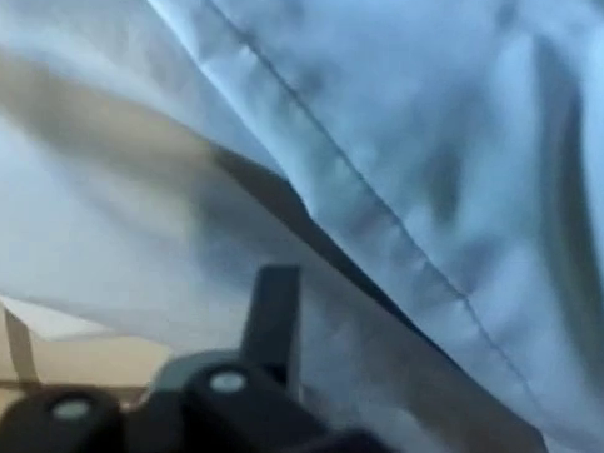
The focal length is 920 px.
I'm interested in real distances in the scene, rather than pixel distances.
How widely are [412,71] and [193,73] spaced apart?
6.2 centimetres

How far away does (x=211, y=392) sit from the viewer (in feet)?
0.385

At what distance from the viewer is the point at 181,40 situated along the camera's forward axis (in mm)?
245

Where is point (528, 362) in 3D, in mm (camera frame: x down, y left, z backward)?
(37, -61, -246)

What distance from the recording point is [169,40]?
0.827 feet

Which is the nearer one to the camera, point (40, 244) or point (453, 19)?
point (453, 19)

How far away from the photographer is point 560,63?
0.736ft

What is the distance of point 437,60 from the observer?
0.228 m

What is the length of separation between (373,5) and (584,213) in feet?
0.251

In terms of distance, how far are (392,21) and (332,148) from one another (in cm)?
3.6

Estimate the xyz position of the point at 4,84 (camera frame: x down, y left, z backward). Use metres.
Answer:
(-0.040, 0.084, -0.263)

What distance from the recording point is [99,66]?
0.259 meters

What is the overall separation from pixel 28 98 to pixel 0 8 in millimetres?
26

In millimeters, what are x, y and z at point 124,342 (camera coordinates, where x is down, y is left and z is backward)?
(46, 70, -365)

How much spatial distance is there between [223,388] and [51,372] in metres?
0.275

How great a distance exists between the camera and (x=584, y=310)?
239 mm

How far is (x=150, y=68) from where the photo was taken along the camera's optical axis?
0.836 feet

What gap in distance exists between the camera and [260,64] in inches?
9.55

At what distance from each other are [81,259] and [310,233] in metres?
0.070
